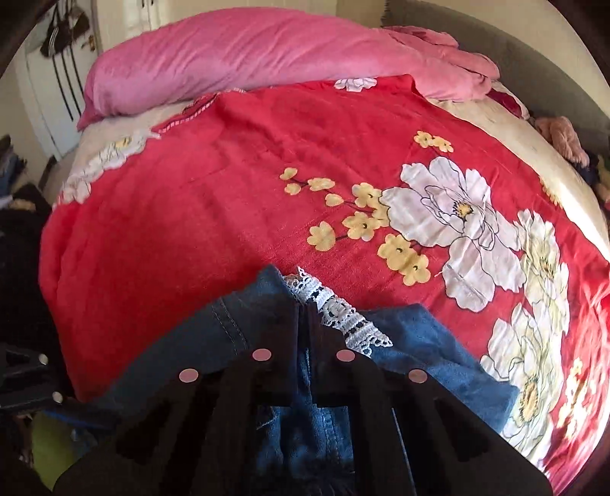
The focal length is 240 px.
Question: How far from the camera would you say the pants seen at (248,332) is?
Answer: 0.11 m

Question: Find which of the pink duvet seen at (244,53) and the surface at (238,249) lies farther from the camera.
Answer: The pink duvet seen at (244,53)

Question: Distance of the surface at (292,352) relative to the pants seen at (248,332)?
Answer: 0.04 m

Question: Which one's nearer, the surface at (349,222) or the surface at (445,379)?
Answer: The surface at (445,379)

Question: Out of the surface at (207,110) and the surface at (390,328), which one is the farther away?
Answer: The surface at (207,110)

